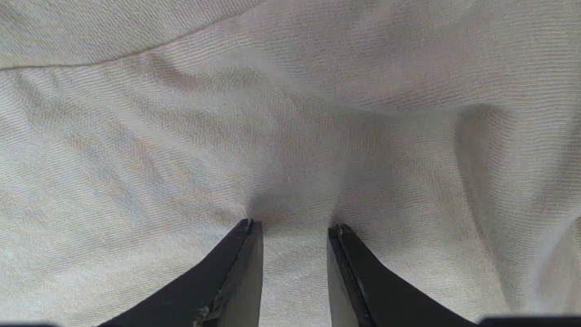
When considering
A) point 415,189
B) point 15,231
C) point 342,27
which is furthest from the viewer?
point 15,231

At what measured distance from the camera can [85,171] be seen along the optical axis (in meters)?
0.151

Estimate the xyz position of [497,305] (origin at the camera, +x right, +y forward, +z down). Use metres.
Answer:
(0.062, 0.156, 0.043)

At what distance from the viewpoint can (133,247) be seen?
0.164m

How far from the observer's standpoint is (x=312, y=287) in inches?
6.43

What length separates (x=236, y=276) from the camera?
0.100 m

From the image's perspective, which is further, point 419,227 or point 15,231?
point 15,231

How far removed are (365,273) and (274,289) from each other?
7.0 cm

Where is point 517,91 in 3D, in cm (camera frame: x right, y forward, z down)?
(5.2, 12.0, -1.7)

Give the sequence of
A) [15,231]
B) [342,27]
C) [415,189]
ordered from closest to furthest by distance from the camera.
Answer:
[342,27] → [415,189] → [15,231]

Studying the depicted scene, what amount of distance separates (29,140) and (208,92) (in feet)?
0.187

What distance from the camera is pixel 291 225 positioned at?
151 mm

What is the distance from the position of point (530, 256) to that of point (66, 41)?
0.441 ft

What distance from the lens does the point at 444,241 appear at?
0.147m

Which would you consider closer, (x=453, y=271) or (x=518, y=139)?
(x=518, y=139)

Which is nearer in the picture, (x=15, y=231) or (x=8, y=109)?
(x=8, y=109)

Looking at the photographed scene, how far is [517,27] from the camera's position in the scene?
0.370 feet

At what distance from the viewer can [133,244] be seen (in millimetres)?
164

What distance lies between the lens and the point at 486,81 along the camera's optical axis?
0.392 feet

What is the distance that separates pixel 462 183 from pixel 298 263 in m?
0.054

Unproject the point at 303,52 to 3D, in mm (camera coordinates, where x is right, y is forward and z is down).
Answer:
(3, 121, -26)

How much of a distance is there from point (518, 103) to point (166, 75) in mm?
85

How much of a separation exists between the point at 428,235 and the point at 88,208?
10.1 cm
